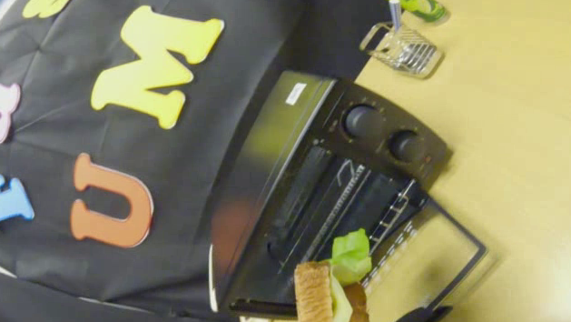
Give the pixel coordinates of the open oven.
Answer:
(322, 186)

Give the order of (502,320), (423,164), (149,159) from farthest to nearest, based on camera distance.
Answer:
(149,159) → (423,164) → (502,320)

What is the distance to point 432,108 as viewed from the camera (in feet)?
1.36

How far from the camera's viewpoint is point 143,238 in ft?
2.83

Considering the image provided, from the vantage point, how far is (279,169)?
0.30m

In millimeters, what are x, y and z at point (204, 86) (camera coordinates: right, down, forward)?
(-228, -247, 780)

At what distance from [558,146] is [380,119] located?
8.04 inches

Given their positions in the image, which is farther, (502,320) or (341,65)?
(341,65)

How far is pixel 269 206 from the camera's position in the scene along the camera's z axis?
0.975 feet

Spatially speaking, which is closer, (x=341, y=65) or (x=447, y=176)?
(x=447, y=176)

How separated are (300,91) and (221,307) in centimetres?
32.6

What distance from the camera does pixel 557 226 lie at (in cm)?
18.1

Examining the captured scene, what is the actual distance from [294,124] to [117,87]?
701 millimetres

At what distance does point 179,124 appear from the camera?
31.43 inches

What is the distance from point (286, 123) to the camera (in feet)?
1.09

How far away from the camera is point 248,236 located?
1.012 feet

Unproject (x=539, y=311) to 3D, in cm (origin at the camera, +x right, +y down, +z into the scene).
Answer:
(23.1, 14.1, 15.3)

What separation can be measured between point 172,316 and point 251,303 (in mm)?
865
